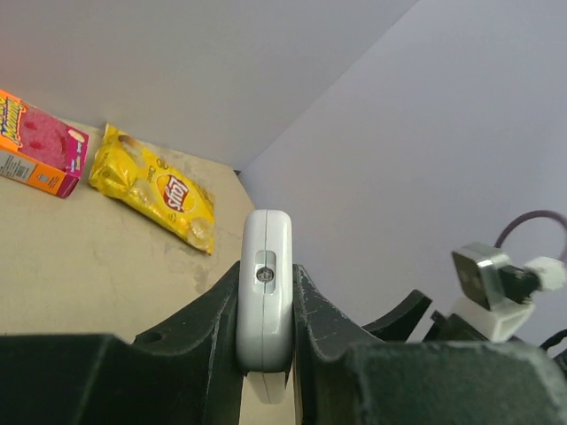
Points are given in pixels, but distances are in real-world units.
The Euclidean distance from the spot at pixel x=111, y=111 to the spot at pixel x=120, y=213 measures 20cm.
The distance from the camera to the spot at pixel x=333, y=192 is 81cm.
In this image, the depth of the spot at pixel x=120, y=213 is roughly 51cm.
Looking through the camera, the spot at pixel x=520, y=165 is about 63cm away.
Between the spot at pixel x=339, y=212 and the spot at pixel x=111, y=111, the one closer to the camera is the spot at pixel x=111, y=111.
From the viewpoint of this photo, the spot at pixel x=135, y=189 is 52cm away.
Looking through the camera, the spot at pixel x=87, y=339 is about 4cm away.
